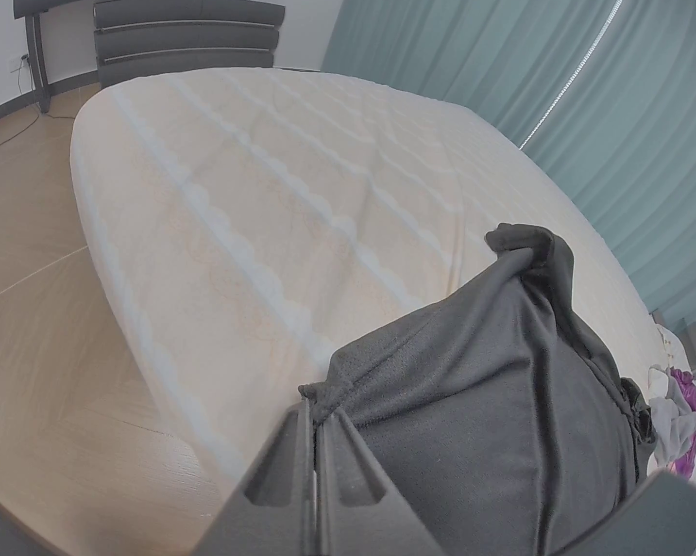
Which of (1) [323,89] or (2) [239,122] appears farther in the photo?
(1) [323,89]

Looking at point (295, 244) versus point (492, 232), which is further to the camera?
point (492, 232)

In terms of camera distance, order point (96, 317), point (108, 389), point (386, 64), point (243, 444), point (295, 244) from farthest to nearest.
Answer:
point (386, 64), point (96, 317), point (108, 389), point (295, 244), point (243, 444)

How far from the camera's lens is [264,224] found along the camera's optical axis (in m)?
0.164

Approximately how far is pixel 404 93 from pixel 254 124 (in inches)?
24.70

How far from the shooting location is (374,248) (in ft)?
0.637

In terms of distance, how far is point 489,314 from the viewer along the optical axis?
18.9 centimetres

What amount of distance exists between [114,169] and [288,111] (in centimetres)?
21.9

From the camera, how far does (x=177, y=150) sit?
6.80 inches

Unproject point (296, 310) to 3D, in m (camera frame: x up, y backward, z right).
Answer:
(-0.019, -0.141, -0.030)

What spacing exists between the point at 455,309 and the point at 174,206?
0.207 metres

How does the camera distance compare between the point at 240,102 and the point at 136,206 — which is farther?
the point at 240,102

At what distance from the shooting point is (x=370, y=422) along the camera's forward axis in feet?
0.381

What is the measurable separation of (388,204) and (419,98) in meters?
0.708

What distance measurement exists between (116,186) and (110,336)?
0.458 metres

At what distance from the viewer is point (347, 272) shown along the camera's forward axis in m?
0.170

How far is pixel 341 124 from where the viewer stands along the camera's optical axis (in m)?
0.309

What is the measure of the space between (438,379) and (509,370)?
0.259 feet

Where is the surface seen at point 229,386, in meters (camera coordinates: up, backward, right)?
(-0.054, -0.110, -0.058)

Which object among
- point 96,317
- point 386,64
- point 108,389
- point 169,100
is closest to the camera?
point 169,100

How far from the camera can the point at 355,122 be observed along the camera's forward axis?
0.330m

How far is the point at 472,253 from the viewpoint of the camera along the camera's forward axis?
0.809ft

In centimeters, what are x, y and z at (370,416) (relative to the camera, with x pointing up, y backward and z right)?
(-6.7, -11.4, 1.2)
